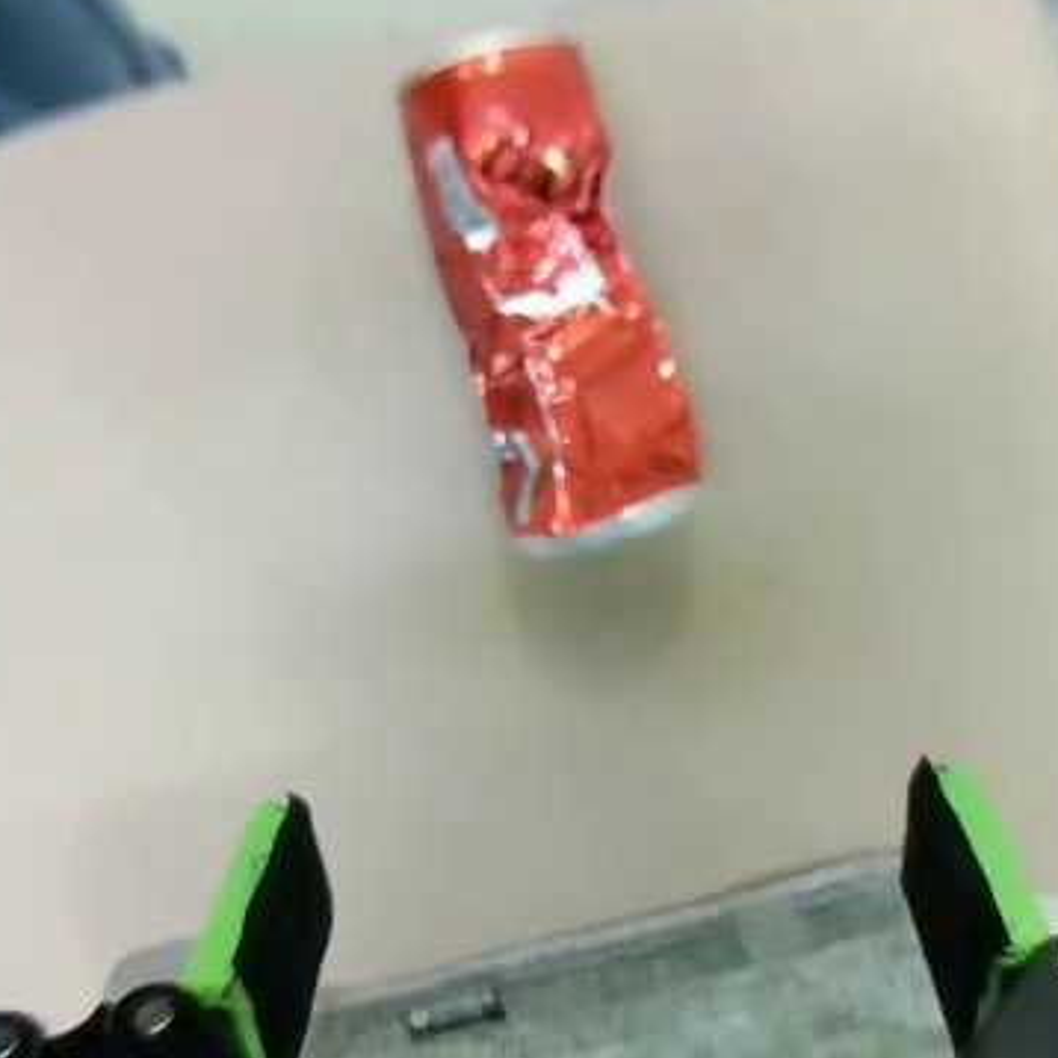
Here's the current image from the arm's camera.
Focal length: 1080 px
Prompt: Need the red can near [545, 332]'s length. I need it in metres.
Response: It comes to about 0.124 m.

